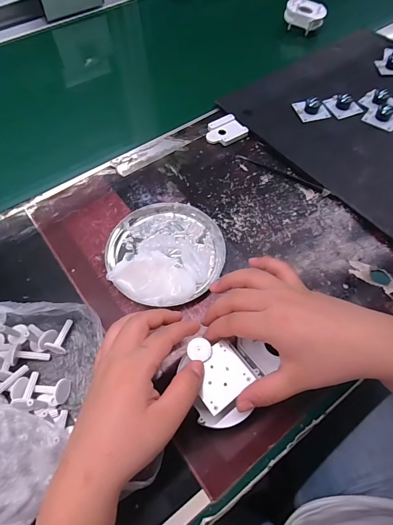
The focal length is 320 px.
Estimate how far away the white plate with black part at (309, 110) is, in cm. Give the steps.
Endpoints: (291, 104), (331, 116)
Actual span ≈ 6.0 cm
Span in pixels = √((331 - 291)² + (116 - 104)²) = 42 px
Distance = focal length × actual span / span in pixels = 320 × 6.0 / 42 = 45.7 cm
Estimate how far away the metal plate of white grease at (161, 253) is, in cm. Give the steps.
Endpoints: (104, 254), (226, 254)
Actual span ≈ 13.3 cm
Span in pixels = 226 - 104 = 122 px
Distance = focal length × actual span / span in pixels = 320 × 13.3 / 122 = 34.9 cm
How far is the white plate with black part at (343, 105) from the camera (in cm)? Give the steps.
Endpoints: (322, 101), (363, 111)
Actual span ≈ 6.1 cm
Span in pixels = √((363 - 322)² + (111 - 101)²) = 42 px
Distance = focal length × actual span / span in pixels = 320 × 6.1 / 42 = 46.5 cm
